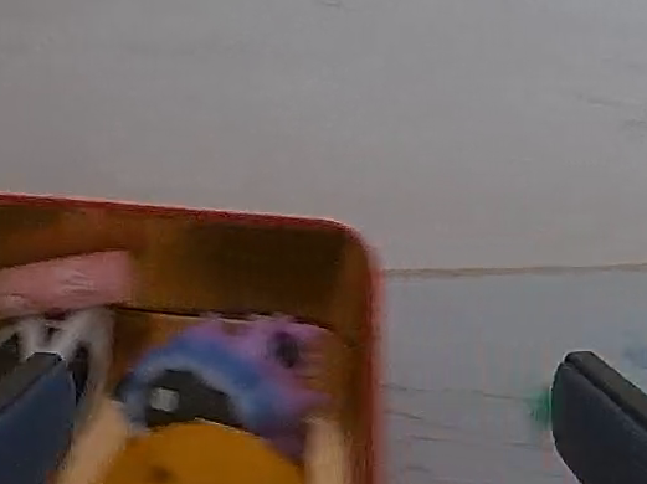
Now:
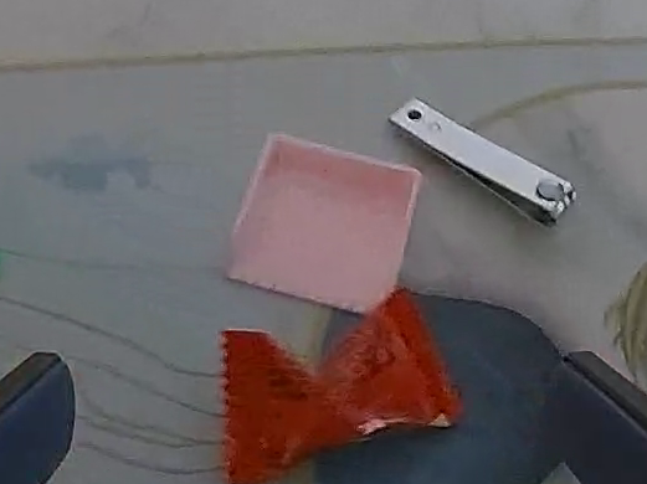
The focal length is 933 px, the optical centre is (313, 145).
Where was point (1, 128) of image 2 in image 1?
[569, 319]
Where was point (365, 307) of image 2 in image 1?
out of view
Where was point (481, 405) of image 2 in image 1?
out of view
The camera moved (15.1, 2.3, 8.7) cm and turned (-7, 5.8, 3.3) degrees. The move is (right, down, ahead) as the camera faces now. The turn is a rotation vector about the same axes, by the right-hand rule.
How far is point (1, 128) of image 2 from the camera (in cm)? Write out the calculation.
In image 1: (569, 319)
Lens distortion: too large to triangulate
Depth ≈ 25.5 cm
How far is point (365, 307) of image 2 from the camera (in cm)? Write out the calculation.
In image 1: out of view, so can't triangulate
Depth ≈ 22.6 cm
